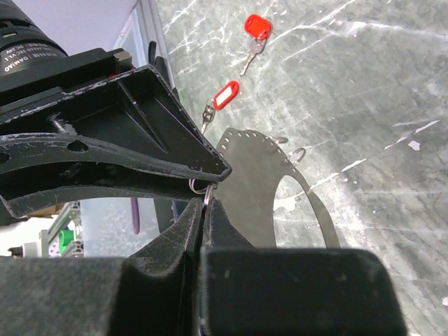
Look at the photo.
how far is the thin metal key near (258,43) off the gripper centerline, left or right? [centimeters]

Right: 5.2 centimetres.

Tell me how far the end effector's fingertips are from the red-tagged key near (229,91). [centimeters]

27.1 centimetres.

gripper pushed 60 centimetres where it points... still short of the thin metal key near (258,43)? (yes/no)

No.

